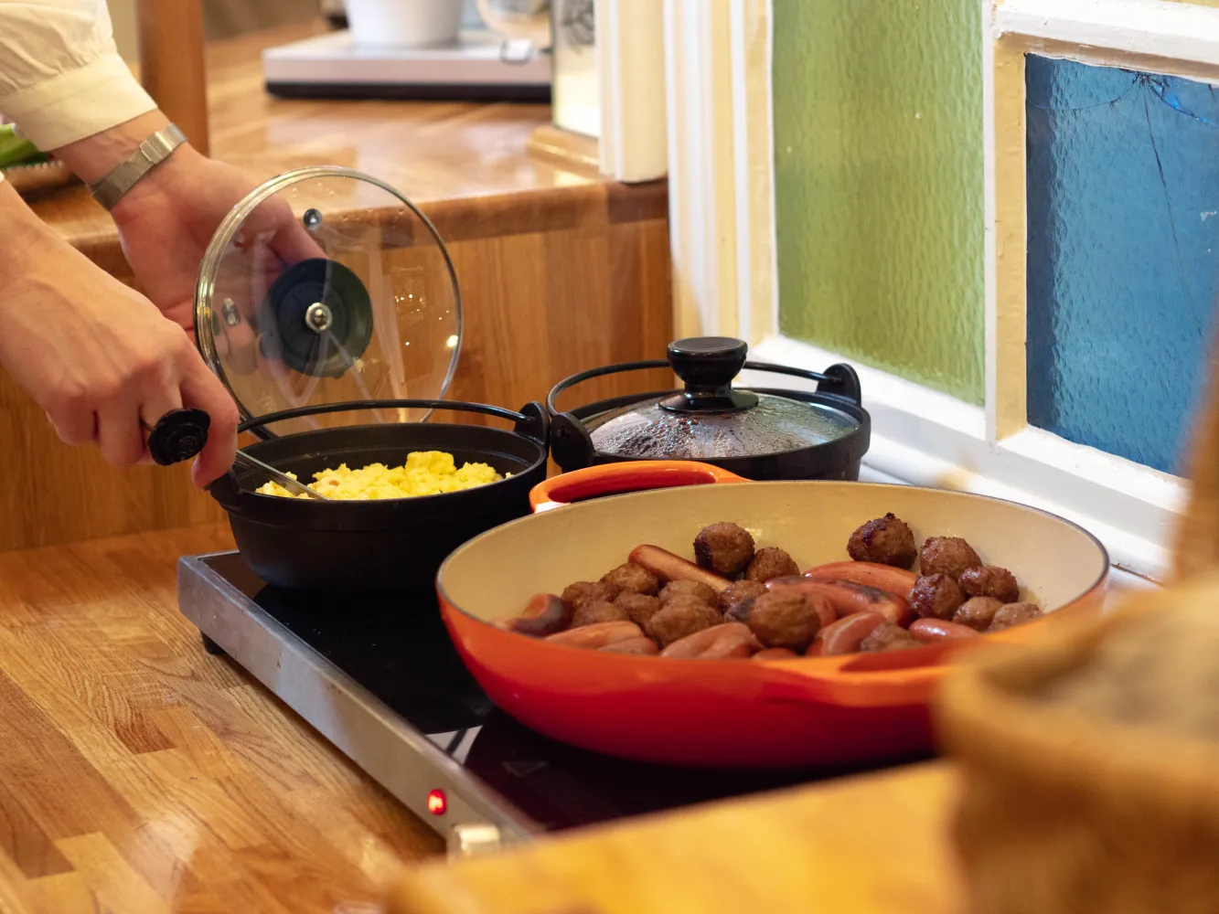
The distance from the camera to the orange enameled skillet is 3.5 feet.
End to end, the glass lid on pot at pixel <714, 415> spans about 0.5 feet.
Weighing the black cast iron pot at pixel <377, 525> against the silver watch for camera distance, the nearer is the black cast iron pot.
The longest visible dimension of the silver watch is 0.2 feet.
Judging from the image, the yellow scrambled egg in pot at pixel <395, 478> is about 0.5 feet long.
